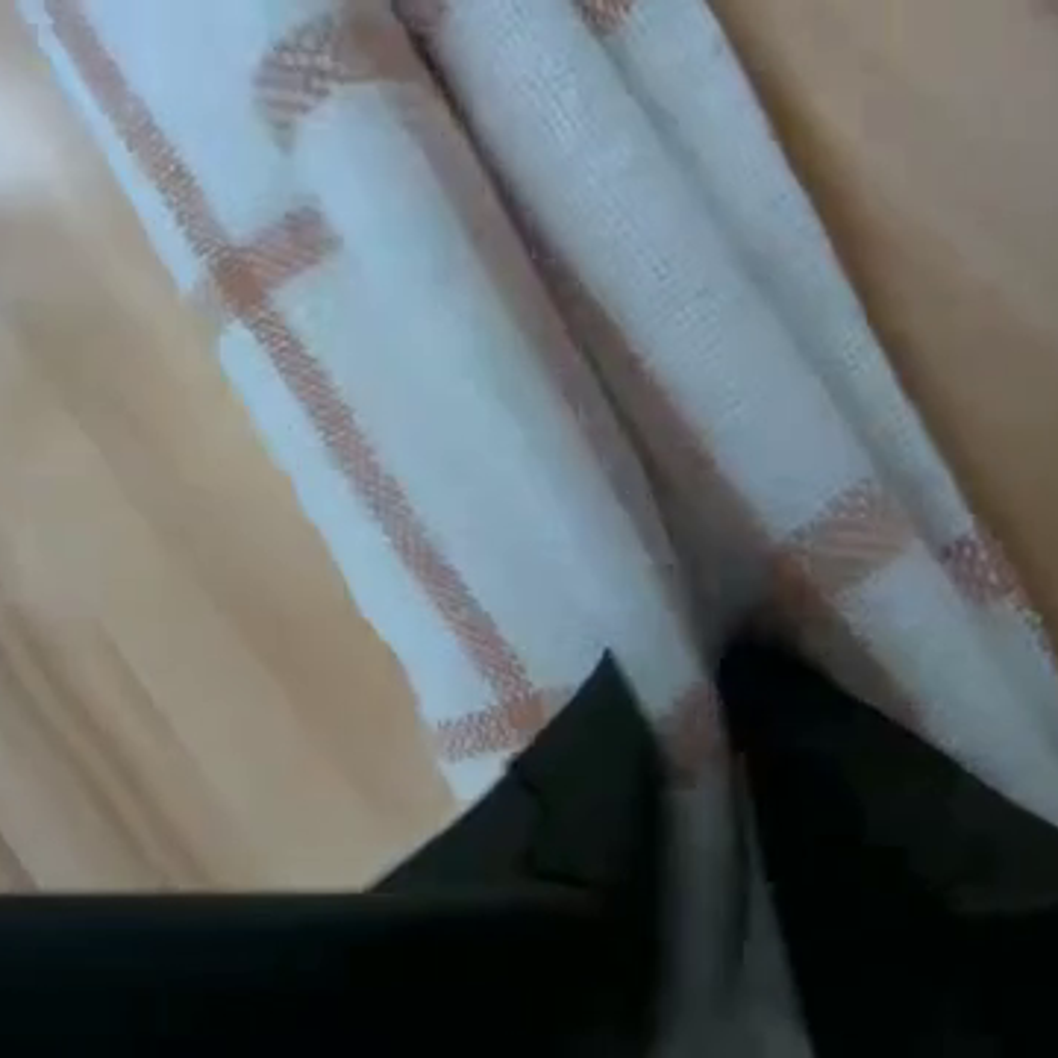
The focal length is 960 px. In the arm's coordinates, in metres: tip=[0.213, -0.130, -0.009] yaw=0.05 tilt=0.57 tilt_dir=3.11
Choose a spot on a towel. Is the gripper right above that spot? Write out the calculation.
Towel: at (539, 351)
Where the gripper would land: (729, 681)
Error right in the image ≈ -0.018 m
Error up in the image ≈ 0.039 m
Image right, in the arm's axes = (cos(yaw), sin(yaw)) = (cos(0.05), sin(0.05)) = (0.999, 0.050)
Image up, in the arm's axes = (-sin(yaw), cos(yaw)) = (-0.050, 0.999)
Move = error right × image right + error up × image up = -0.018 × (0.999, 0.050) + 0.039 × (-0.050, 0.999) = (-0.020, 0.038) m
Goal = tip + move = (0.213, -0.130) + (-0.020, 0.038) = (0.193, -0.092) m
Length of the move = √((-0.020)² + 0.038²) = 0.043 m
Lined up (within 0.02 m)? 0.043 ≥ 0.02, so no
